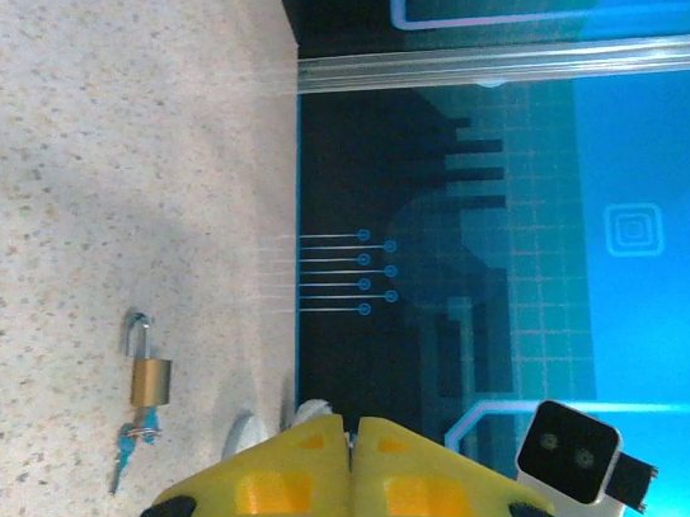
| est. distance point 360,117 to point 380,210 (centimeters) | 15.3 |
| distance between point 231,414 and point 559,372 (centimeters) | 48.1 |
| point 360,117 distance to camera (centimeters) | 77.5 |
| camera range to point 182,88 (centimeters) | 32.6 |
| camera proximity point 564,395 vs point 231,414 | point 231,414 |
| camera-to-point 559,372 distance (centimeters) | 68.3 |
